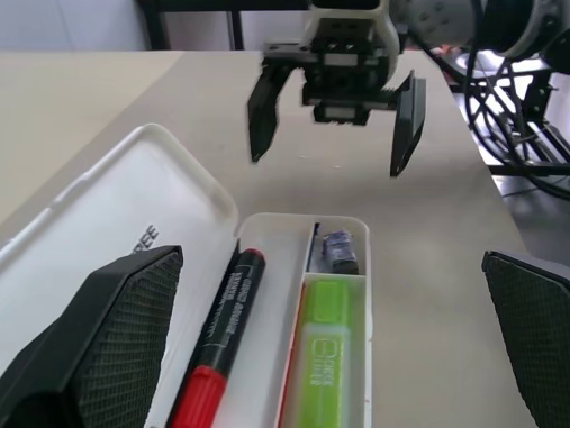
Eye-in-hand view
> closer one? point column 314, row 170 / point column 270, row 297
point column 270, row 297
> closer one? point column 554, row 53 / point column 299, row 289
point column 299, row 289
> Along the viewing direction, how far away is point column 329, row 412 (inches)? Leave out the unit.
8.0
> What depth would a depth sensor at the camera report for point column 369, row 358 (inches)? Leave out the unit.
9.0
